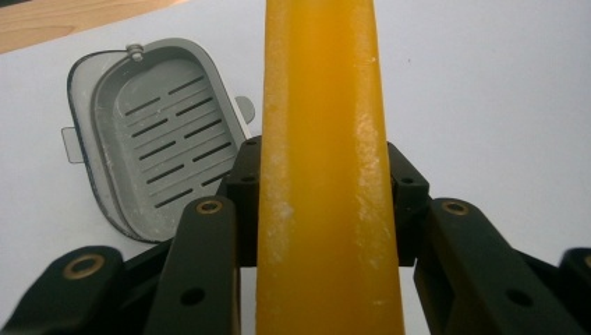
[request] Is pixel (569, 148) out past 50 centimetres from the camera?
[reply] No
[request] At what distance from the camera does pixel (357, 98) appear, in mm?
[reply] The depth is 80 millimetres.
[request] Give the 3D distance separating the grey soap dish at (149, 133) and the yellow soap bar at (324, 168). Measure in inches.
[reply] Somewhere around 6.0 inches.
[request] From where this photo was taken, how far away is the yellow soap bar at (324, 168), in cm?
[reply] 7.5 centimetres, roughly.
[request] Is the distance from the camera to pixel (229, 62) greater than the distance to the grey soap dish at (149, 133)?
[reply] Yes
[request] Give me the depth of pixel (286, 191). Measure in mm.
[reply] It's 74 millimetres away.
